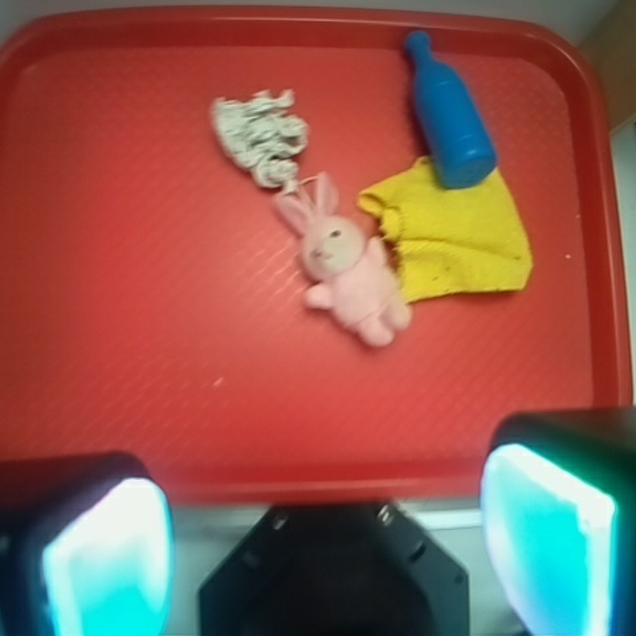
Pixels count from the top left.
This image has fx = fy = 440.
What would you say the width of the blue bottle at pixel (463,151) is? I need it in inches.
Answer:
1.2in
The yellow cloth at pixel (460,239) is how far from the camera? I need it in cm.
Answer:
25.4cm
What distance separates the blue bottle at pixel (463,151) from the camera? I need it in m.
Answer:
0.239m
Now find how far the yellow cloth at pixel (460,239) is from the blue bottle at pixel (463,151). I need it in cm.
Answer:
4.8cm
